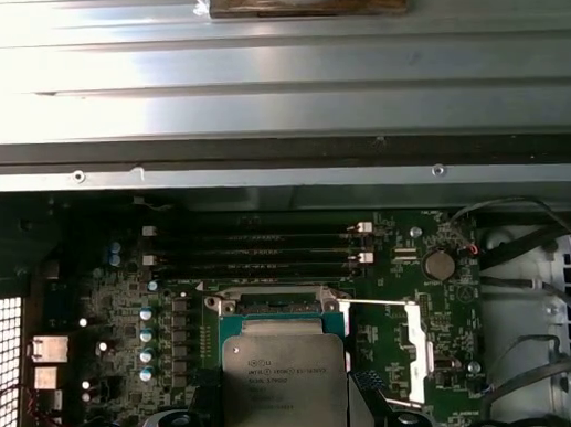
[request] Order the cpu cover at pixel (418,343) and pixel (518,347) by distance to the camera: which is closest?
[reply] The cpu cover at pixel (418,343) is nearer.
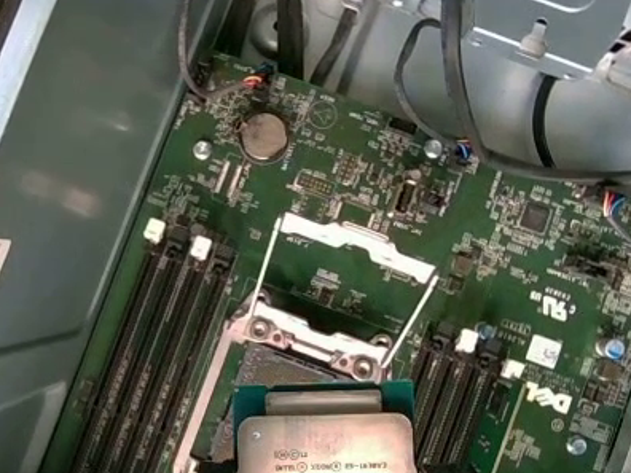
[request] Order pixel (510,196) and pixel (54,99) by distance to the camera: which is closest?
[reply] Pixel (54,99) is nearer.
